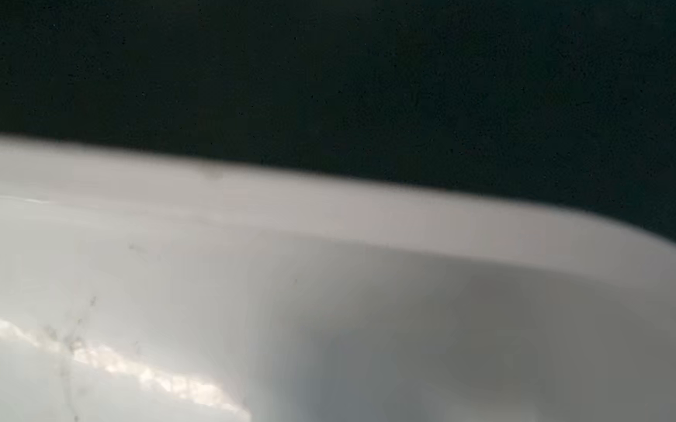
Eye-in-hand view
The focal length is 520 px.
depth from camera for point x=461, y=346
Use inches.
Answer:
5.0 in.
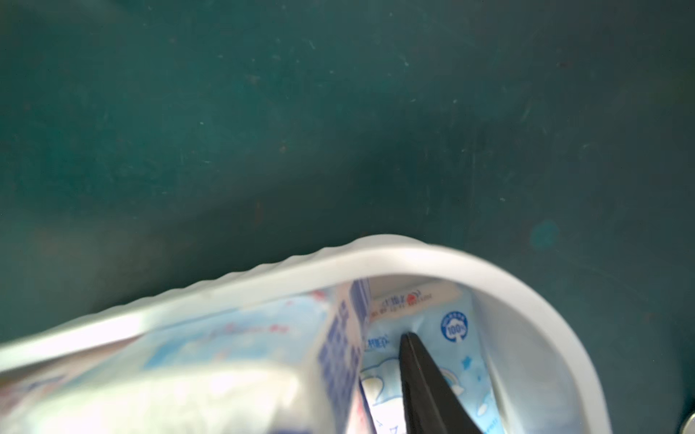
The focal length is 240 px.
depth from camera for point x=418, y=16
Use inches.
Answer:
4.5 in.
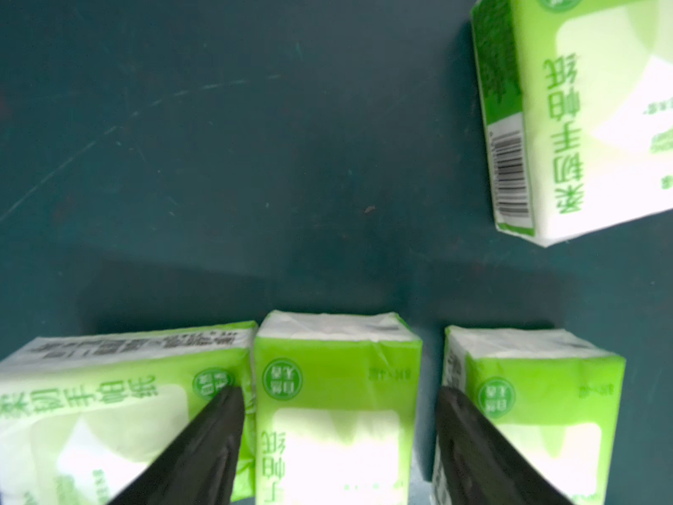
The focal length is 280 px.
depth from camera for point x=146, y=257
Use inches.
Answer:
4.2 in.
